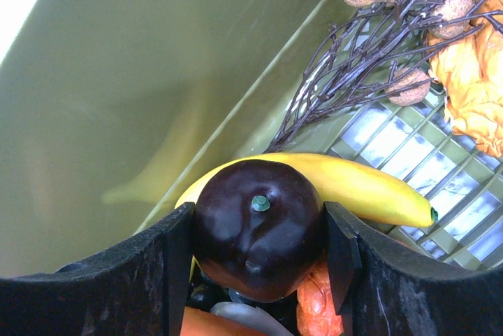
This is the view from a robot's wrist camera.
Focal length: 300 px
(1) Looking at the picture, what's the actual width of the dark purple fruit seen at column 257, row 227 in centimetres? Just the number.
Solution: 5.6
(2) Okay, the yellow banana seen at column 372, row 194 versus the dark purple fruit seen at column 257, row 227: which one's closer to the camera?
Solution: dark purple fruit
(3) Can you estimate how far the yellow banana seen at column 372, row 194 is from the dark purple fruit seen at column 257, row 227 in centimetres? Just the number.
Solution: 6.4
